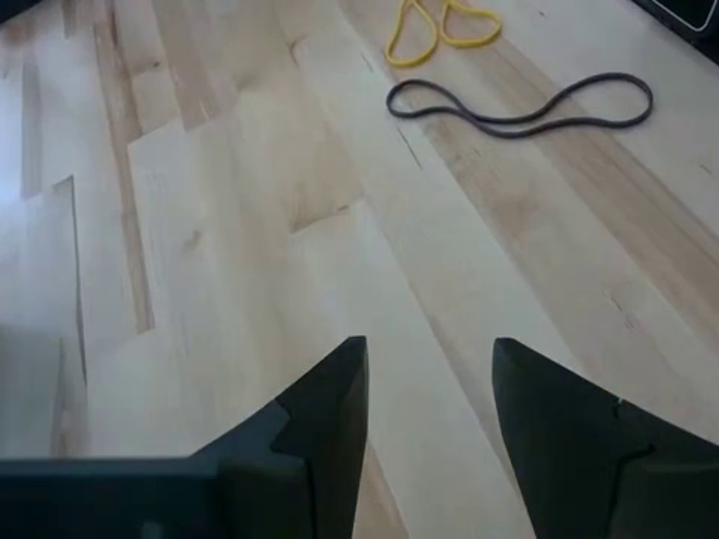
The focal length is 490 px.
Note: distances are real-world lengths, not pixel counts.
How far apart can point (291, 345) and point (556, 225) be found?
136 mm

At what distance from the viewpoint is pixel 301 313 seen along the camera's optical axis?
0.24m

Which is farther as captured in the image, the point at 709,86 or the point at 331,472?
the point at 709,86

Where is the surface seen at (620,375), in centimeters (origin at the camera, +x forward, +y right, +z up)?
(18.1, 10.1, -4.1)

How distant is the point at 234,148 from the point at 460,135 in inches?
5.64

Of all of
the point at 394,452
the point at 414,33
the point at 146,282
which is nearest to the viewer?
the point at 394,452

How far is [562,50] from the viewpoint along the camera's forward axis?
26.4 centimetres

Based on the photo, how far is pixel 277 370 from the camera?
230 mm

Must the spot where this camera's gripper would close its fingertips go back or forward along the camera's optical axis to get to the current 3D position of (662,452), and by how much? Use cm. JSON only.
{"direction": "back", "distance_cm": 5.2}

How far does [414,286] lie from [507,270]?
43mm

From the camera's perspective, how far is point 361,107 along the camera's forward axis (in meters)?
0.29

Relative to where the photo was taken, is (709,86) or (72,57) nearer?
(709,86)

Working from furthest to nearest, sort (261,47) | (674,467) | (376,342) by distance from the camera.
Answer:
1. (261,47)
2. (376,342)
3. (674,467)

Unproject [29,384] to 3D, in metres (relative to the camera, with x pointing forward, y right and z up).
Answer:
(0.275, -0.181, -0.063)

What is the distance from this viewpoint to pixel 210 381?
9.41 inches

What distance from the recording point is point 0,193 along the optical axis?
1.211 feet

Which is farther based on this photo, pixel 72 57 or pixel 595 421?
pixel 72 57

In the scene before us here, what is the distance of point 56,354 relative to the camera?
10.98 inches

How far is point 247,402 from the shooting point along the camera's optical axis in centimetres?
22.7

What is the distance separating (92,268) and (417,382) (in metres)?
0.21

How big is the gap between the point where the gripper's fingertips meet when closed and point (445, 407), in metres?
0.10

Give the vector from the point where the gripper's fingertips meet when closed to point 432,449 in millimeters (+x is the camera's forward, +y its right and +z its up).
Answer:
(83, 12, -52)

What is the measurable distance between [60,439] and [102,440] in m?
0.03

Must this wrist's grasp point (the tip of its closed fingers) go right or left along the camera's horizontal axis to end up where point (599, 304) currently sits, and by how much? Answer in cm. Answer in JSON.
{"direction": "right", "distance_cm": 8.3}

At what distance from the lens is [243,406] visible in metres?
0.23

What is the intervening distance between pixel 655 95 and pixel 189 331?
0.869 feet

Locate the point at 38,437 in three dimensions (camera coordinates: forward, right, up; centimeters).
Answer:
(25.6, -16.5, -8.7)
